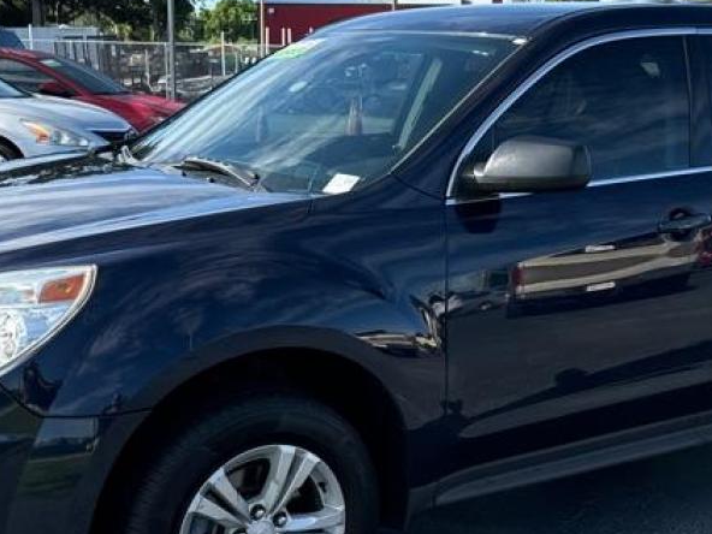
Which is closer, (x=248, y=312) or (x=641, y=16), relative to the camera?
(x=248, y=312)

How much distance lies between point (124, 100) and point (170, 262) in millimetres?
12643

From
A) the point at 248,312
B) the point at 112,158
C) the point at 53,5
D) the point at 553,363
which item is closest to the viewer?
the point at 248,312

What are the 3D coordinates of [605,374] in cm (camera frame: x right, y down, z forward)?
(82, 35, 389)

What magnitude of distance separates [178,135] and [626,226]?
170 cm

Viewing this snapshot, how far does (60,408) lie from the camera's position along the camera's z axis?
2950mm

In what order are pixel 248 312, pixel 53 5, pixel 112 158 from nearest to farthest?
1. pixel 248 312
2. pixel 112 158
3. pixel 53 5

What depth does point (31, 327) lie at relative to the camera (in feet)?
9.86

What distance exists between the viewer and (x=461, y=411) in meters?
3.58

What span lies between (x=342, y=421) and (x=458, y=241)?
2.09 feet

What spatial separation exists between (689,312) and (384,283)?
4.09 feet

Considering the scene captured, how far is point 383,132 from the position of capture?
12.5 ft

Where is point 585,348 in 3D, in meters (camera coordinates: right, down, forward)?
(0.73, 0.26, 3.81)

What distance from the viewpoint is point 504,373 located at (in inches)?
143

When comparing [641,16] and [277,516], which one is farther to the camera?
[641,16]

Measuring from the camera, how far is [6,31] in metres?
26.1

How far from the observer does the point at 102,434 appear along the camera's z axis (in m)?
2.99

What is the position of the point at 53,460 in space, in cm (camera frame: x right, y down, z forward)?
(-75, 48, 295)

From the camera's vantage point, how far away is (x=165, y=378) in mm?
3053

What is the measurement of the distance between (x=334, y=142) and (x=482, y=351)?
85 centimetres

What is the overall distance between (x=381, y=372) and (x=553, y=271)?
0.68m

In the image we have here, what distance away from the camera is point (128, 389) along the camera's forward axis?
3.01 meters

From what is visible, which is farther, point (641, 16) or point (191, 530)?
point (641, 16)
